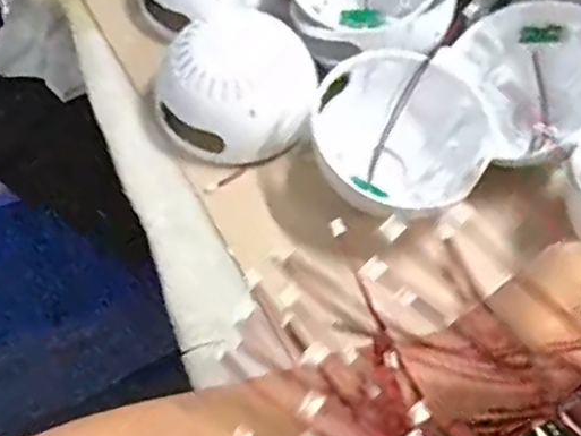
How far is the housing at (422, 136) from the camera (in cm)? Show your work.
Opposite edges: (310, 133), (496, 133)
Physical size ≈ 12.6 cm
Size in pixels = 496 − 310 = 186 px
Focal length ≈ 770 px
Distance = focal length × physical size ÷ size in pixels = 770 × 12.6 ÷ 186 = 52.2 cm
